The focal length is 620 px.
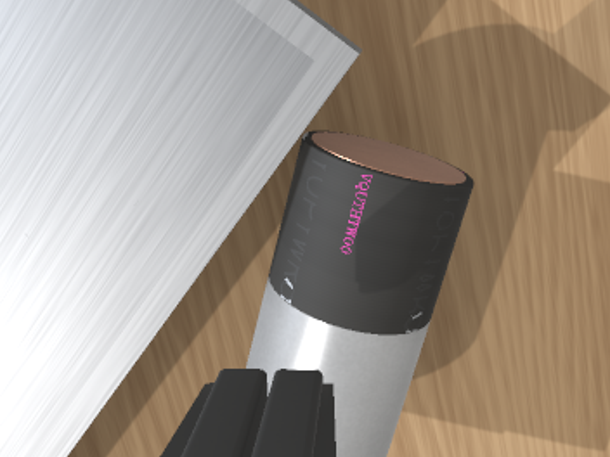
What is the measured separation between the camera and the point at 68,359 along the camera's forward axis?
5.95 inches

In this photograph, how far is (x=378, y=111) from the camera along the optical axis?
0.13m

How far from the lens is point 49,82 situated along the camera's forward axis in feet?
0.43

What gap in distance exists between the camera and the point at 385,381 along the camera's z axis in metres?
0.11

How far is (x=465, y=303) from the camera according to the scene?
14.0 cm

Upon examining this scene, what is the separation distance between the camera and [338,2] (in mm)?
123

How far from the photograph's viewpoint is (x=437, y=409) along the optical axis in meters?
0.15

